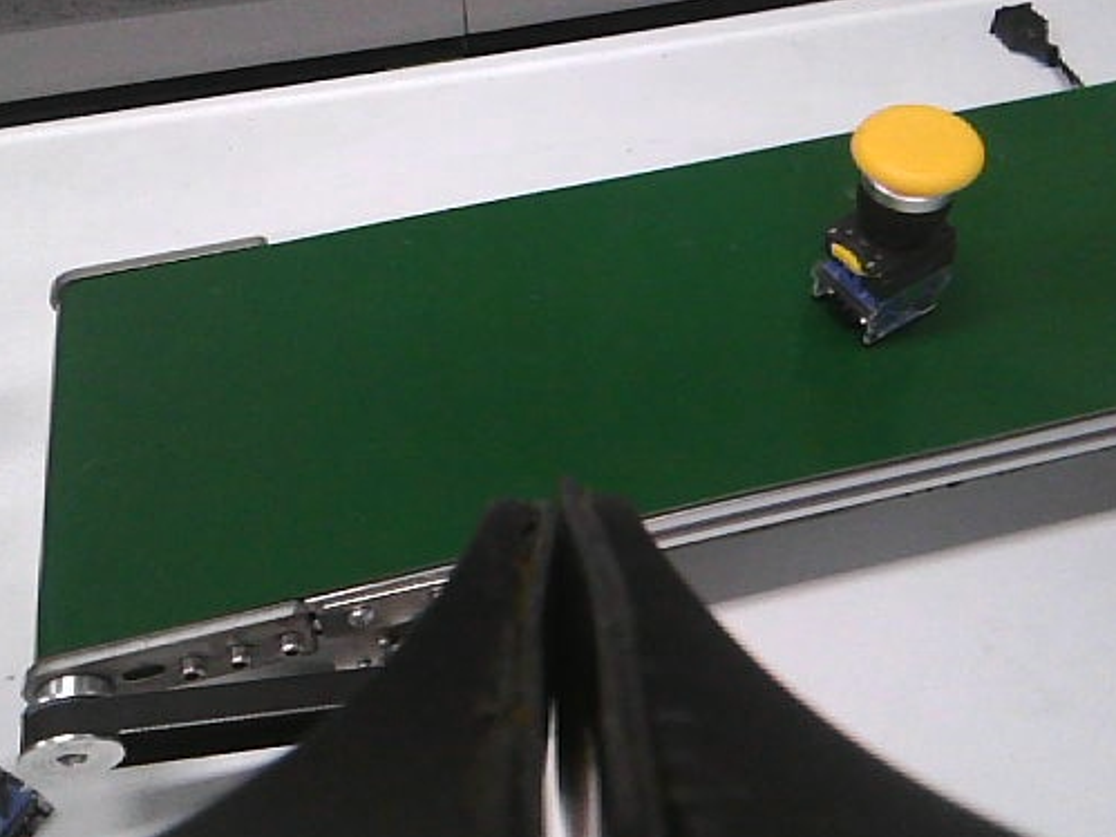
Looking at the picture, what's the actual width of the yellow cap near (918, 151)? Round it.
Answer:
4 centimetres
